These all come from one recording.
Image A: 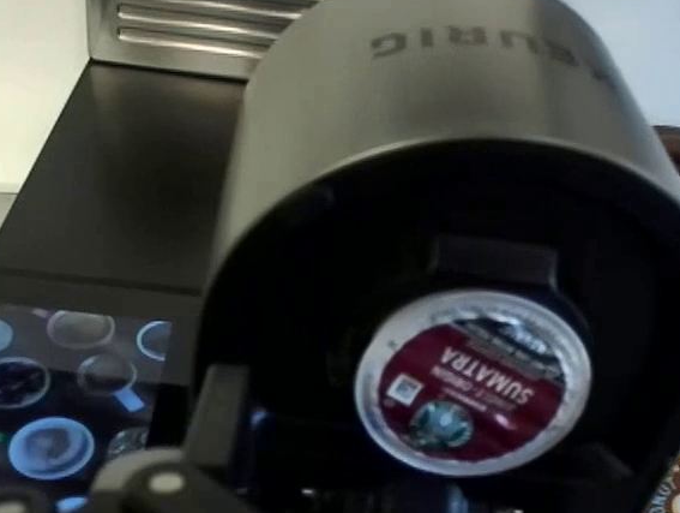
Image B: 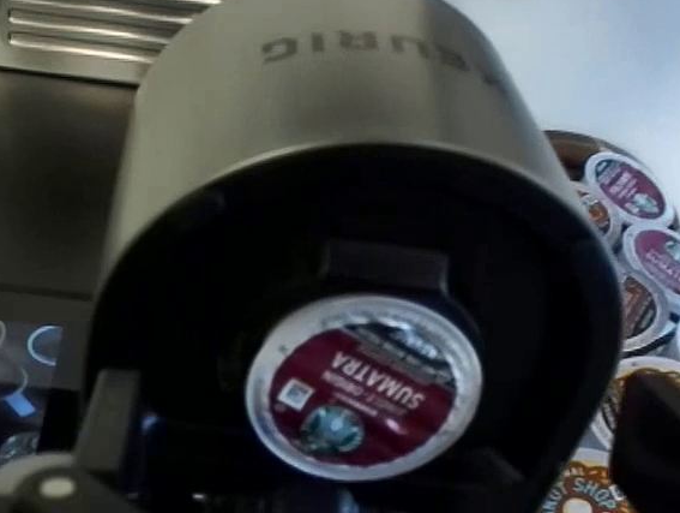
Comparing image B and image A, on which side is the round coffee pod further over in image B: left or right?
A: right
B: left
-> B
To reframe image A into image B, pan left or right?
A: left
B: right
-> B
